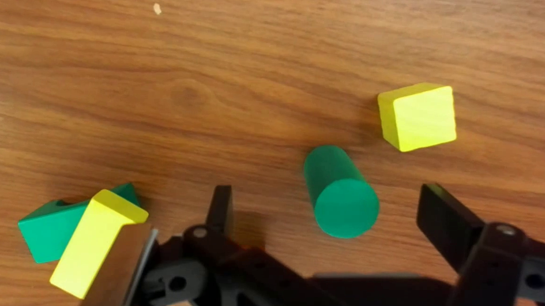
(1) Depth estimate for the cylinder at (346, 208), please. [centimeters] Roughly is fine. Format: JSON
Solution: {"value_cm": 15}
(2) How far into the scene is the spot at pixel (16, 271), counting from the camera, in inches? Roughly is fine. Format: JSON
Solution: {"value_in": 10}
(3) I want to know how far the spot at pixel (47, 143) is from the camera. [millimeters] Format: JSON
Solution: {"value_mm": 217}
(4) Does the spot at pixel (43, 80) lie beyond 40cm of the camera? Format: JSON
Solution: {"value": false}
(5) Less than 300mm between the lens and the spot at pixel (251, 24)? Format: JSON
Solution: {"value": true}
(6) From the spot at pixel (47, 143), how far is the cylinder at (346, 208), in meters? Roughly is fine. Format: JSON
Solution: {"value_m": 0.19}
